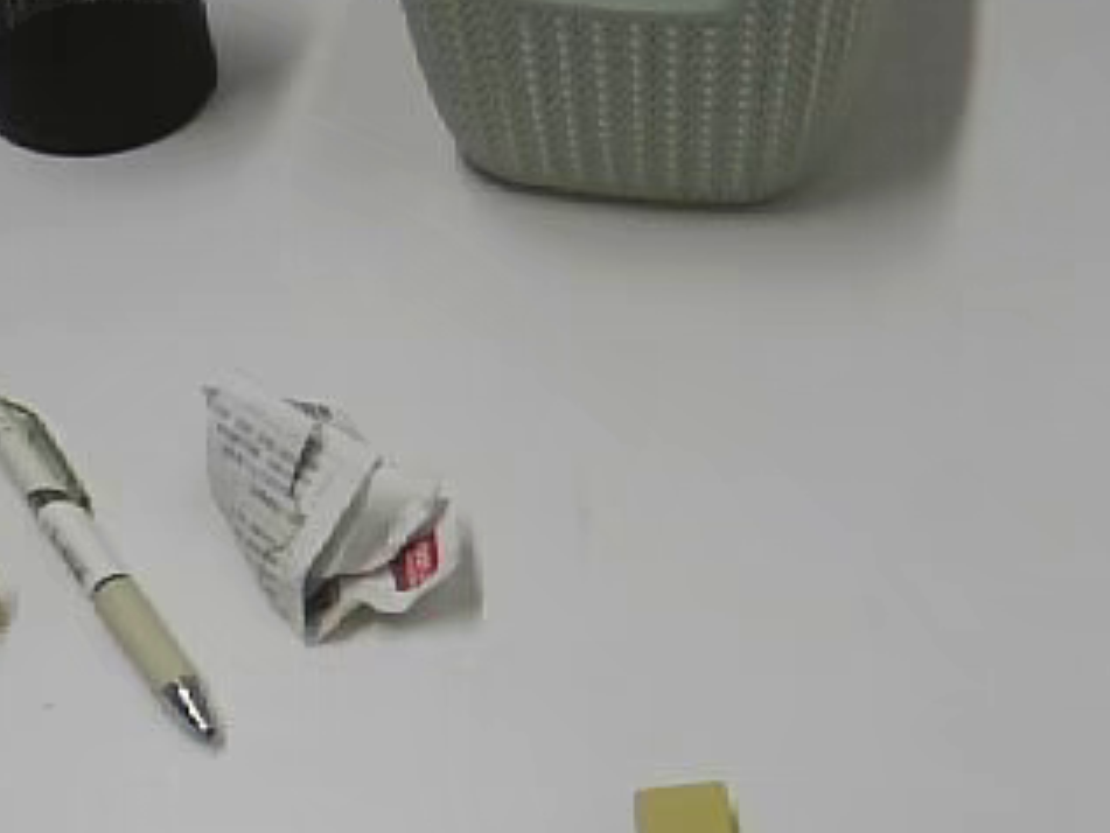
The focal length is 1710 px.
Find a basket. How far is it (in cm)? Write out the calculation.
Location: (663, 47)
Edges: (418, 47), (866, 47)
Size in the image = 866 − 418 = 448 px
Actual size ≈ 13.0 cm
Depth = focal length × actual size ÷ size in the image = 1710 × 13.0 ÷ 448 = 49.6 cm
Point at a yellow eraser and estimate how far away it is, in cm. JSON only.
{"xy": [684, 820], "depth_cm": 38.3}
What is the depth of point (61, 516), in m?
0.447
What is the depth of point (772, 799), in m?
0.398
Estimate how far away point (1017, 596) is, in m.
0.434
